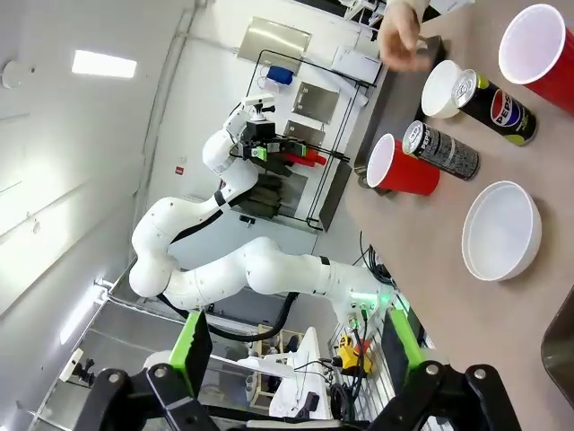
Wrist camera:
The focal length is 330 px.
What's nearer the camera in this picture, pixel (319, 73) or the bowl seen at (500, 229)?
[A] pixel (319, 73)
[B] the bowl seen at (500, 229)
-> [B]
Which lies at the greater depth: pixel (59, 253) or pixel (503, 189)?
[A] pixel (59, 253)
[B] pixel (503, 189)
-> [A]
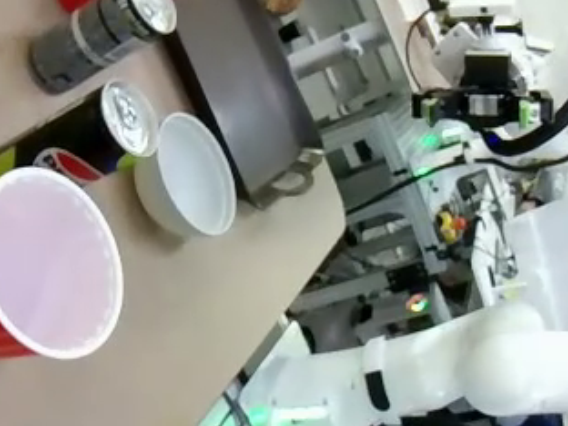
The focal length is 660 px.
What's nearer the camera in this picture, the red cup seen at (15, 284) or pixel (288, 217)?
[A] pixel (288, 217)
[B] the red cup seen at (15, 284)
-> [B]
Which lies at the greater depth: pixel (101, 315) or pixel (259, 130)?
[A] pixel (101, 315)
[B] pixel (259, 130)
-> [B]
